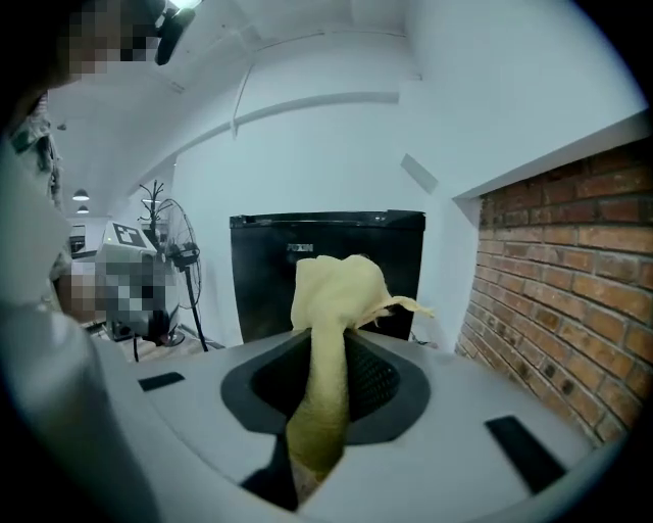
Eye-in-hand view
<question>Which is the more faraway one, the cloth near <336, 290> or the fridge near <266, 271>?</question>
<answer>fridge</answer>
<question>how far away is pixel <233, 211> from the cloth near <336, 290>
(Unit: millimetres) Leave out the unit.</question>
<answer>1225</answer>
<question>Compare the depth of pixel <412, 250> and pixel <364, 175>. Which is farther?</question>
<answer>pixel <364, 175></answer>
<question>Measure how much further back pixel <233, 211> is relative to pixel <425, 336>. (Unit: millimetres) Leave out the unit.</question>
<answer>366</answer>
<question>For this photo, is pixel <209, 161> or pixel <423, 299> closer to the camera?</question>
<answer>pixel <423, 299></answer>
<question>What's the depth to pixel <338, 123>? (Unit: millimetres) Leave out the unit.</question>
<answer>804</answer>
